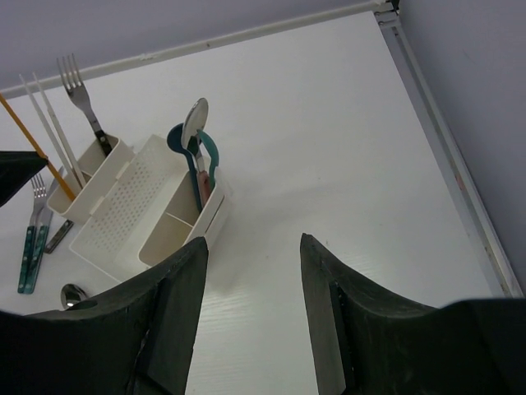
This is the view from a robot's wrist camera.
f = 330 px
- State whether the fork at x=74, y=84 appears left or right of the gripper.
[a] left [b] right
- a
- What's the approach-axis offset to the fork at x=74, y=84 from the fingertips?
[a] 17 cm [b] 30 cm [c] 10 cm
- b
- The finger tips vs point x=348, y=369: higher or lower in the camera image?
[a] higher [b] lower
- a
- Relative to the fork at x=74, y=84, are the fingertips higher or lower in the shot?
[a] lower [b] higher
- a
